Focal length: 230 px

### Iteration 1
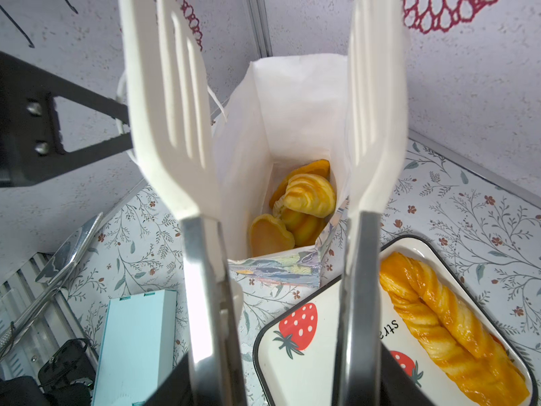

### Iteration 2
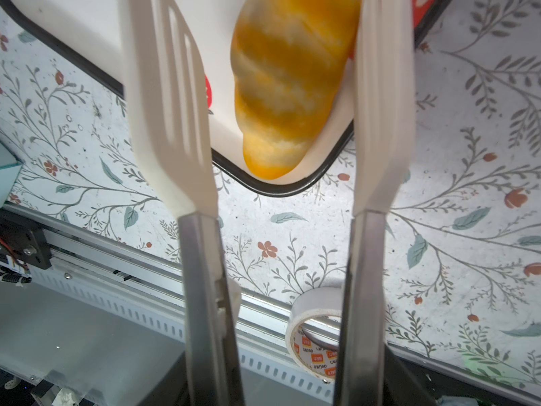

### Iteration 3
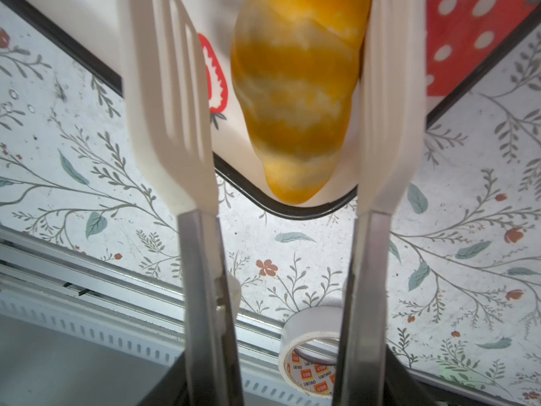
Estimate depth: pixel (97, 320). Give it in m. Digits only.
0.268
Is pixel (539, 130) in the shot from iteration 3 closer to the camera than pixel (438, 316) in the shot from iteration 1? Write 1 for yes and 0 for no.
1
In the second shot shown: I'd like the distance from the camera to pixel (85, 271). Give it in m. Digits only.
0.315
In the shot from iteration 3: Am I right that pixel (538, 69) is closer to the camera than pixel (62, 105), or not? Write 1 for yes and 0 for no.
1
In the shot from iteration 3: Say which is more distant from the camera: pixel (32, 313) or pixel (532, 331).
pixel (32, 313)
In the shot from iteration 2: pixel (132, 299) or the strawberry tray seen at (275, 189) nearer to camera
strawberry tray seen at (275, 189)
